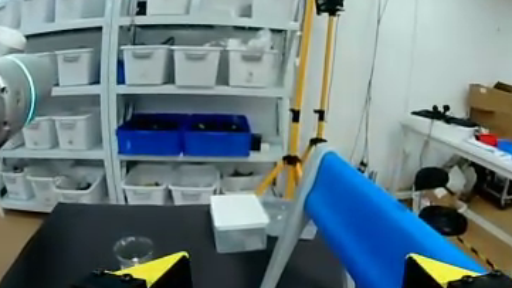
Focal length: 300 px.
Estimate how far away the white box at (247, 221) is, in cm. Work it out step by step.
True span ≈ 11.1 cm
Edge pixels: (212, 225), (270, 219)
Span in the image = √((270 - 212)² + (225 - 219)²) = 58 px
Depth = focal length · true span / span in the image = 300 · 11.1 / 58 = 57.4 cm
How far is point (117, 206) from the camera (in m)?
0.645
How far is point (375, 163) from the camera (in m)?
2.820
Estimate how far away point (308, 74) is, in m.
2.324
